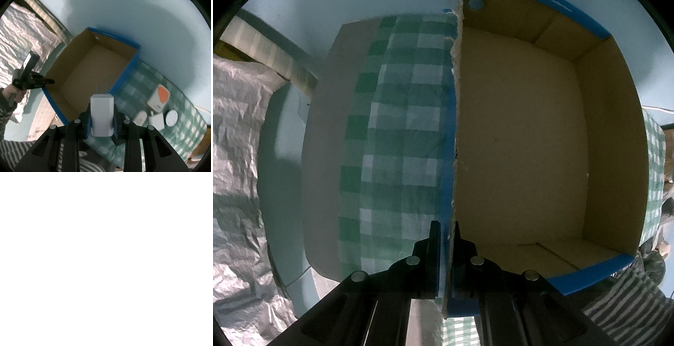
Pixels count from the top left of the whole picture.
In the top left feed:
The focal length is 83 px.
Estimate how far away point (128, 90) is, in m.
0.302
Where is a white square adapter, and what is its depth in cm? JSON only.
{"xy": [156, 119], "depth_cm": 22.3}
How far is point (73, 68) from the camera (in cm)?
38.2
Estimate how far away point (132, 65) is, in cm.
25.5
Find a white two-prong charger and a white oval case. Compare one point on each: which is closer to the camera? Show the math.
White two-prong charger: pixel (102, 116), depth ≈ 9.1 cm
White oval case: pixel (140, 116), depth ≈ 25.4 cm
Depths: 9.1 < 25.4
Closer: white two-prong charger
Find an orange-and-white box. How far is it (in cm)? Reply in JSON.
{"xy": [159, 98], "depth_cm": 24.2}
